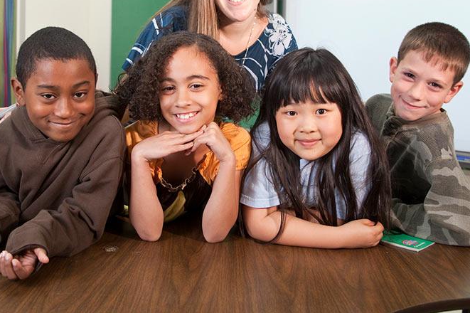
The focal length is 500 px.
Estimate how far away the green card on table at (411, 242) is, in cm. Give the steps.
Edges: (384, 233), (430, 246)
True size ≈ 10.7 cm
Apparent size = √((430 - 384)² + (246 - 233)²) = 48 px
Distance = focal length × true size / apparent size = 500 × 10.7 / 48 = 111.5 cm
